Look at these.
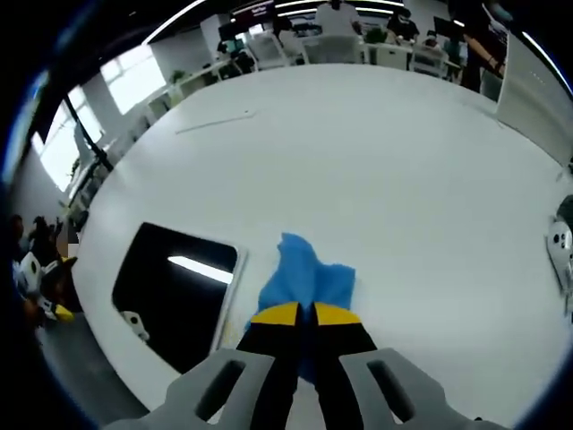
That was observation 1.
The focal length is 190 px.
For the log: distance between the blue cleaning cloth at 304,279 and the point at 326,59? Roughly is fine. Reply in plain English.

The straight-line distance between the blue cleaning cloth at 304,279 and the point at 326,59 is 170 centimeters.

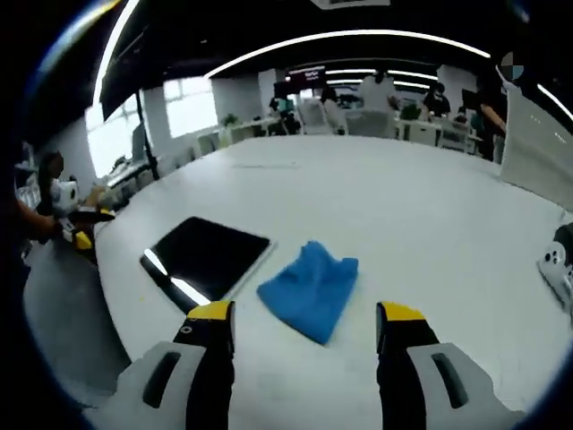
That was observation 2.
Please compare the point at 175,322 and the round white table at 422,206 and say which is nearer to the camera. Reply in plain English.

From the camera's viewpoint, the closer of the point at 175,322 and the round white table at 422,206 is the point at 175,322.

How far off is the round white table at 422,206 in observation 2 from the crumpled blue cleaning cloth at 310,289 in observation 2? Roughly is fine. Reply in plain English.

The vector from the crumpled blue cleaning cloth at 310,289 in observation 2 to the round white table at 422,206 in observation 2 has a length of 28 centimeters.

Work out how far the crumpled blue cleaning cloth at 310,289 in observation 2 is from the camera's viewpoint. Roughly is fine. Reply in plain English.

Along the camera's viewing axis, the crumpled blue cleaning cloth at 310,289 in observation 2 is 19 centimeters out.

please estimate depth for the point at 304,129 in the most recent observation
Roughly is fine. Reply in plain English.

The distance between the camera and the point at 304,129 in the most recent observation comes out to 218 centimeters.

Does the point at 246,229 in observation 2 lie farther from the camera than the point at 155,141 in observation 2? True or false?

false

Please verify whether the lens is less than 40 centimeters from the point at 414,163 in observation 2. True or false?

false

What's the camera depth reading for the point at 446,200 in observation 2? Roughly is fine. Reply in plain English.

The picture puts the point at 446,200 in observation 2 at a depth of 32 centimeters.

